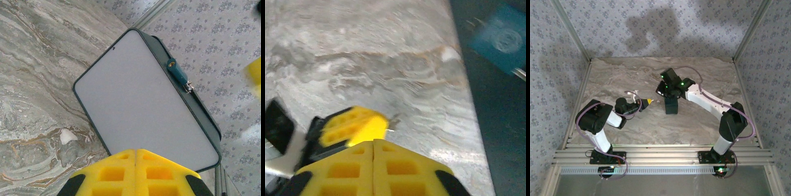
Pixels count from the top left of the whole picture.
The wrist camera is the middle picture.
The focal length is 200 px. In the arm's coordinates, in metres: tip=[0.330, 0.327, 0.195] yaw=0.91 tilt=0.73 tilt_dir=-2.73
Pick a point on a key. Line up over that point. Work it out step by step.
Key: pixel (503, 41)
Going straight down, the gripper lands at: (463, 91)
Offset right in the image ≈ 0.047 m
Offset up in the image ≈ 0.050 m
Image right, in the arm's axes = (cos(yaw), sin(yaw)) = (cos(0.91), sin(0.91)) = (0.614, 0.790)
Image up, in the arm's axes = (-sin(yaw), cos(yaw)) = (-0.790, 0.614)
Move = offset right * image right + offset up * image up = 0.047 * (0.614, 0.790) + 0.050 * (-0.790, 0.614) = (-0.011, 0.068) m
New position = tip + move = (0.330, 0.327) + (-0.011, 0.068) = (0.319, 0.395) m
Distance to move = sqrt((-0.011)^2 + 0.068^2) = 0.069 m
Lined up to begin with (within 0.02 m)? 0.069 >= 0.02, so no
